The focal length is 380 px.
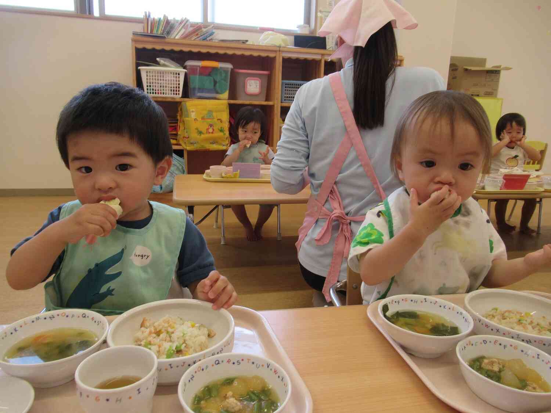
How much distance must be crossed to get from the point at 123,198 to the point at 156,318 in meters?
0.30

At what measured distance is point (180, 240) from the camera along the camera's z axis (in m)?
1.04

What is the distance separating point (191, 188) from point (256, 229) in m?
1.51

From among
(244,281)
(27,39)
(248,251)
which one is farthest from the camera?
(27,39)

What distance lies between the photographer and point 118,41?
14.8 feet

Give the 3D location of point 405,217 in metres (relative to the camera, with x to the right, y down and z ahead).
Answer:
(0.34, 0.03, 1.01)

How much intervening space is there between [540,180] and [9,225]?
4.48 m

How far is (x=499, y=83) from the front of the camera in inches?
236

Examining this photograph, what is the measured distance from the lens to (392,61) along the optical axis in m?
1.53

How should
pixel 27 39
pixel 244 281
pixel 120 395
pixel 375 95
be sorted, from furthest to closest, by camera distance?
pixel 27 39
pixel 244 281
pixel 375 95
pixel 120 395

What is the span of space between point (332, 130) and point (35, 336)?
126 cm

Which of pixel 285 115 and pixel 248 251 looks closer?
pixel 248 251

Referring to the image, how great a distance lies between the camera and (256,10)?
16.5ft

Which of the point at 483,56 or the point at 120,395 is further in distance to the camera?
the point at 483,56

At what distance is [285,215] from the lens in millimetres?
4383

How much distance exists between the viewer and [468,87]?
5.45 m

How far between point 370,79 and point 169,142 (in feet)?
2.88

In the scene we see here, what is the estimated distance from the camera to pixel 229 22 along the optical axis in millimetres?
4914

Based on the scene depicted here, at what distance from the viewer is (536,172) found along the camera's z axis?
284cm

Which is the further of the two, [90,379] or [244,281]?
[244,281]

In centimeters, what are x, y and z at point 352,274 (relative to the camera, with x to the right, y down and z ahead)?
(23, 20, 114)

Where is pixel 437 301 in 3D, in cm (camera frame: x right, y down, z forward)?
(33, 19, 79)

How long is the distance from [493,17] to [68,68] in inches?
238
